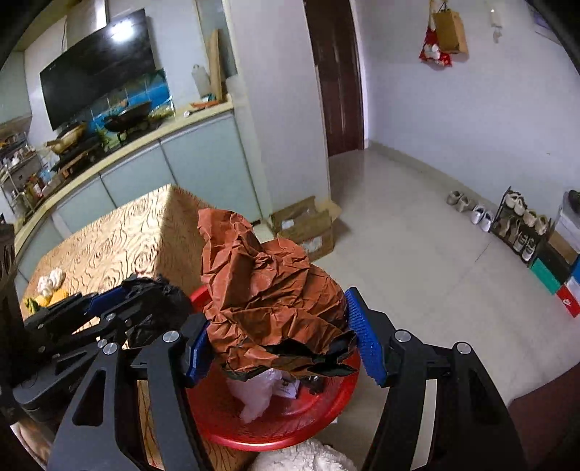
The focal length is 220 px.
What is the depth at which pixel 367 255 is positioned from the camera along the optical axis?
1102mm

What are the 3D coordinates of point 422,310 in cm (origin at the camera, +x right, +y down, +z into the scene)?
(59.2, 32.1, 82.0)

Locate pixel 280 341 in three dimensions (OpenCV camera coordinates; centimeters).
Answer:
(-0.3, 4.0, 8.0)

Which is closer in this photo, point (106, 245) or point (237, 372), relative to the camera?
point (237, 372)

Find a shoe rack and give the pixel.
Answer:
[522,225]

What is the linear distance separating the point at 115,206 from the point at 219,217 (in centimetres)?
119.0

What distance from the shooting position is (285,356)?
0.268 feet

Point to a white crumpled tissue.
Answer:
(50, 278)

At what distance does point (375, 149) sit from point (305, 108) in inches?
60.63

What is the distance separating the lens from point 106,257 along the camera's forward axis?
13.21 inches

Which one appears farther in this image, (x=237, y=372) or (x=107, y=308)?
(x=107, y=308)

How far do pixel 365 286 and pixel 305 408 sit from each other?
0.785 m

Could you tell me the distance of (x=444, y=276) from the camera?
0.906m

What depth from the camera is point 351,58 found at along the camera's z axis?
1488 millimetres

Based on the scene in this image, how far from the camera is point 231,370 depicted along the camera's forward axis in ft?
0.263

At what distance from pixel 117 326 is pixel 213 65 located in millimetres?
1171

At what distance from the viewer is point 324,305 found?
0.092 m

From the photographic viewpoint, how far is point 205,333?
0.260 ft

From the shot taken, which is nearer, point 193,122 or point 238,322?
point 238,322

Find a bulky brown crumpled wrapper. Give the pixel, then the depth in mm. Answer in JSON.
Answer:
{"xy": [268, 290], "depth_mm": 85}
